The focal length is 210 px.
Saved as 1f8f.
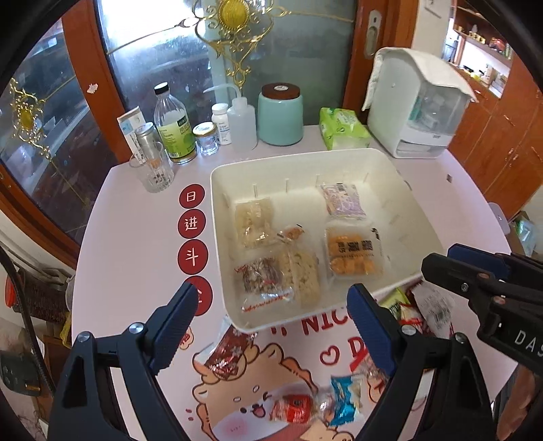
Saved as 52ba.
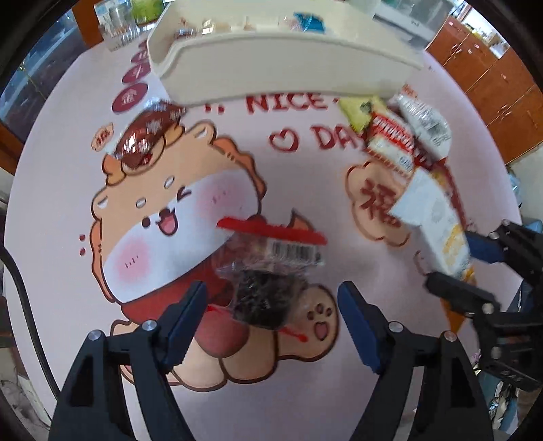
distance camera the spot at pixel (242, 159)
approx. 176 mm
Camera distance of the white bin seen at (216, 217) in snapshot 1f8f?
approx. 276 mm
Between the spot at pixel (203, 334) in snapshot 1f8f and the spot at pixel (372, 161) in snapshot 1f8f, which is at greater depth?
the spot at pixel (372, 161) in snapshot 1f8f
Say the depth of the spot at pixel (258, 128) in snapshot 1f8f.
approx. 454 mm
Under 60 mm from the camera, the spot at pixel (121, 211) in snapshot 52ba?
no
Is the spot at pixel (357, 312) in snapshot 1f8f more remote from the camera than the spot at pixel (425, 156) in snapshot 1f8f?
no
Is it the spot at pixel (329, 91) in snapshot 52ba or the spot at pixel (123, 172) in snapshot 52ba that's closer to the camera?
the spot at pixel (123, 172) in snapshot 52ba
